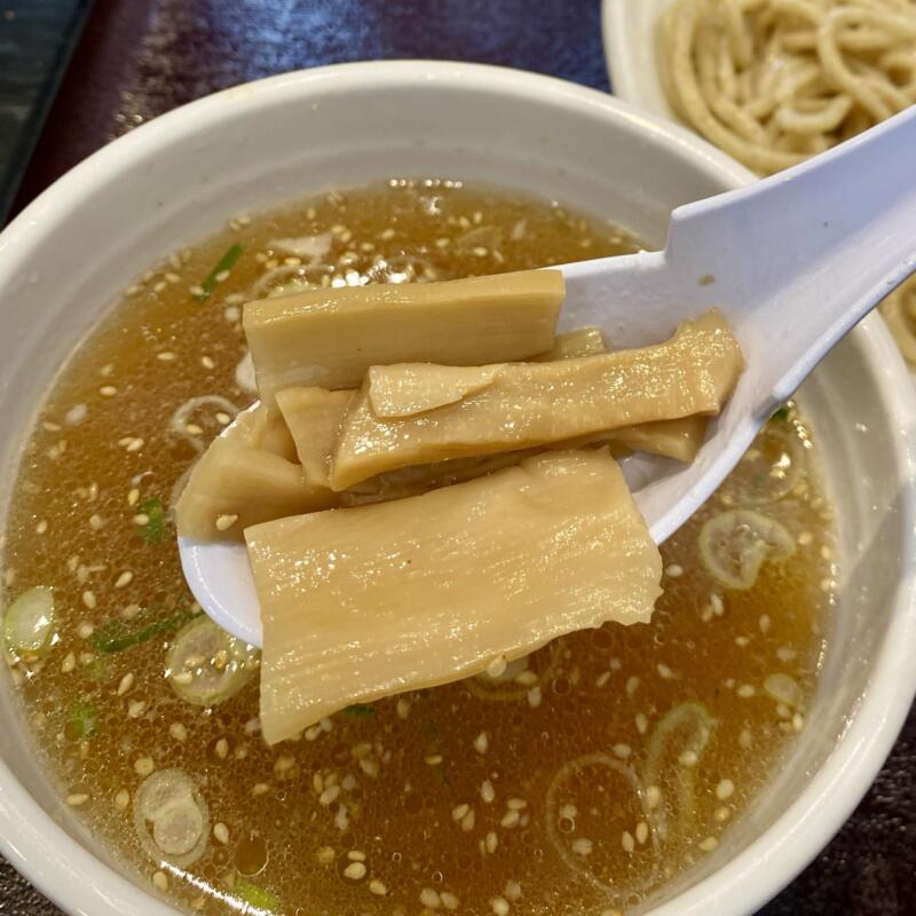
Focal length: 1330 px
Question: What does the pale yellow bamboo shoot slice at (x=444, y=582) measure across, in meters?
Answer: Side to side, the width of the pale yellow bamboo shoot slice at (x=444, y=582) is about 0.022 meters.

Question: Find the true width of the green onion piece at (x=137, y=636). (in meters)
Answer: Side to side, the width of the green onion piece at (x=137, y=636) is about 0.004 meters.

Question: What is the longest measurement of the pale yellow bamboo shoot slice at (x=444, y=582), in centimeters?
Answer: Measured along its longest side, the pale yellow bamboo shoot slice at (x=444, y=582) is about 4.9 centimeters.

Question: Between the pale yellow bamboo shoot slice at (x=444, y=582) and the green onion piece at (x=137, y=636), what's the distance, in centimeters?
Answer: The estimated distance from the green onion piece at (x=137, y=636) to the pale yellow bamboo shoot slice at (x=444, y=582) is 5.3 centimeters.

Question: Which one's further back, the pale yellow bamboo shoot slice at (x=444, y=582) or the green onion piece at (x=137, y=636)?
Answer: Between the pale yellow bamboo shoot slice at (x=444, y=582) and the green onion piece at (x=137, y=636), the object deeper in the scene is the green onion piece.

